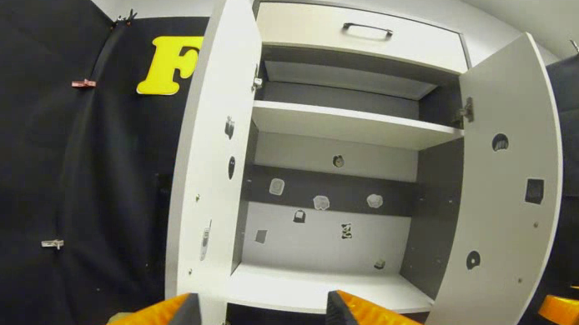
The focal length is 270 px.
- camera to the point at (190,49) distance pls
(in centimetres) Reply in plain English.
- 94.5 cm or so.
- distance from camera to the point at (473,83)? (in centimetres) Reply in plain English.
- The point at (473,83) sits about 46.2 cm away.
- The point at (347,262) — depth? (in centimetres) Reply in plain English.
- About 77.8 cm.
